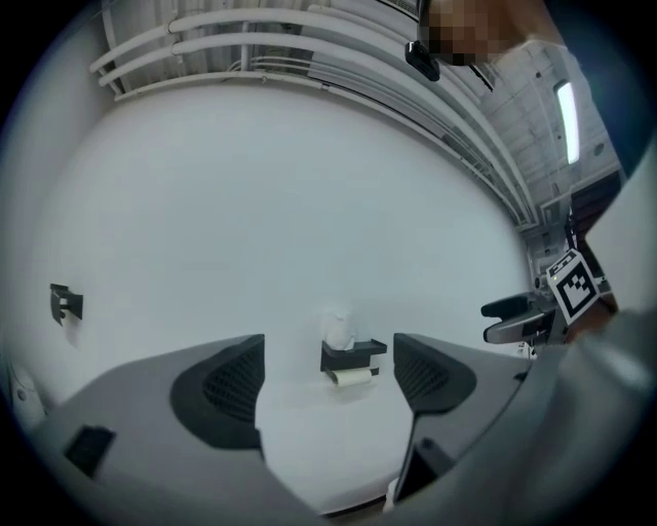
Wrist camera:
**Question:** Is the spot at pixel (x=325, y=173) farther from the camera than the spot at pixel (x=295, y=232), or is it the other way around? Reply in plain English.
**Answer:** My answer is the spot at pixel (x=325, y=173).

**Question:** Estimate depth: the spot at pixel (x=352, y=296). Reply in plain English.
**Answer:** The camera is 0.477 meters from the spot at pixel (x=352, y=296).

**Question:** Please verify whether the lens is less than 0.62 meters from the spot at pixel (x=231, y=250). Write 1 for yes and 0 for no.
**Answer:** 1

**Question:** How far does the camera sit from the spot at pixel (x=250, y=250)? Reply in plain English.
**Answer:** Its depth is about 0.416 meters.

